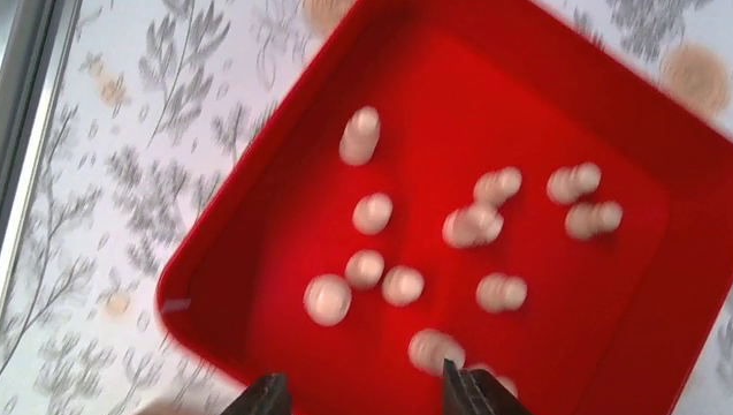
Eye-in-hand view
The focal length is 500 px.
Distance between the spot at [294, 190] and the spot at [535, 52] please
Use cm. Just about 12.6 centimeters.
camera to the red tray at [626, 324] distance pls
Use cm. Approximately 23.3 centimeters.
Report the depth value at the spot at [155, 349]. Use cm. Close to 21.3 centimeters.
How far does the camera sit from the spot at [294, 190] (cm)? Close to 22.8 centimeters.
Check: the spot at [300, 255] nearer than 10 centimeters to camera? no
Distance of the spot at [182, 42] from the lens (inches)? I'd say 9.3 inches.
